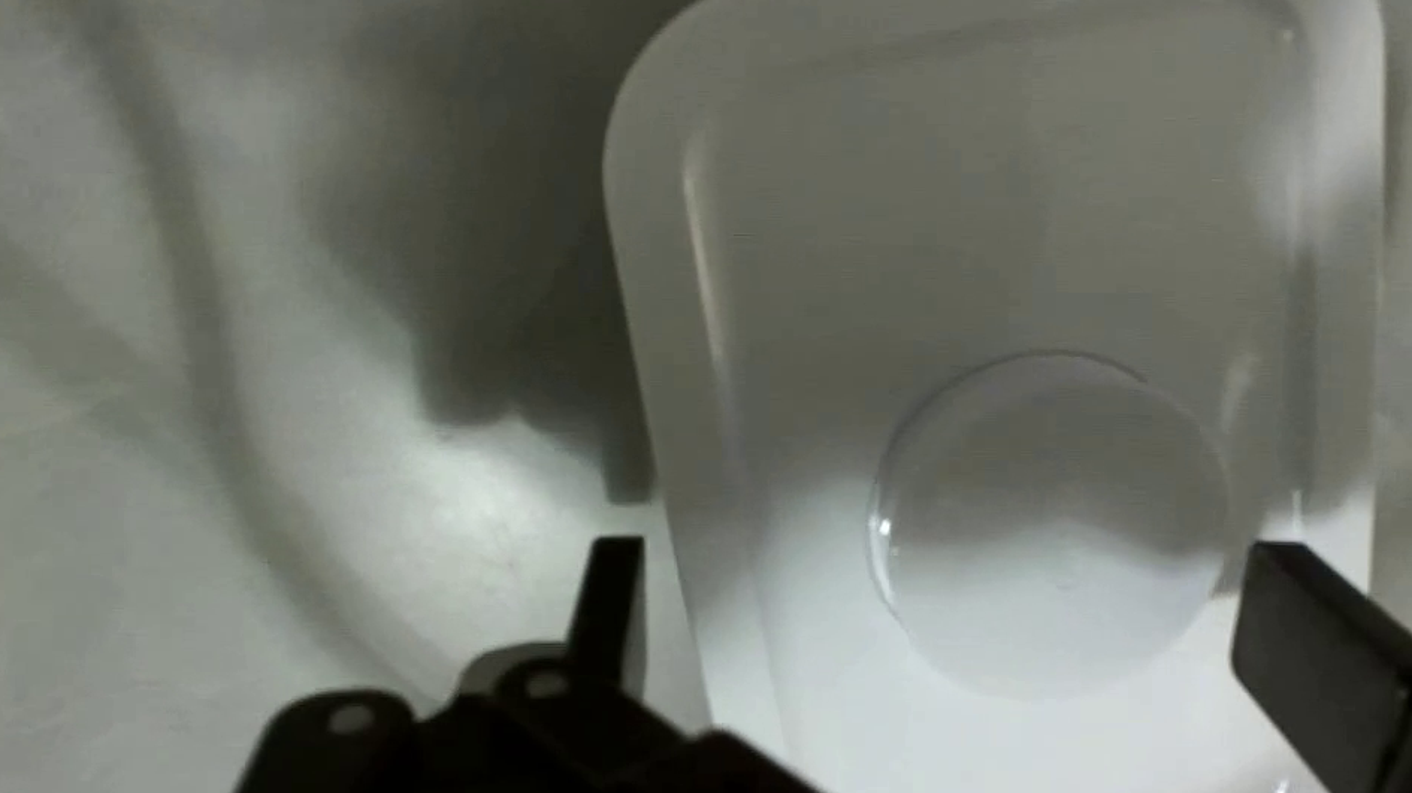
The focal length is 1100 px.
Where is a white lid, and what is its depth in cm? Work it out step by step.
Location: (1015, 299)
Opposite edges: (634, 355), (1375, 372)
Size in the image = √((1375 - 634)² + (372 - 355)²) = 741 px
Physical size ≈ 12.7 cm
Depth = focal length × physical size / size in the image = 1100 × 12.7 / 741 = 18.9 cm
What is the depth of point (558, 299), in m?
0.175
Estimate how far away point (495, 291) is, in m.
0.173
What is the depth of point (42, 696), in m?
0.187
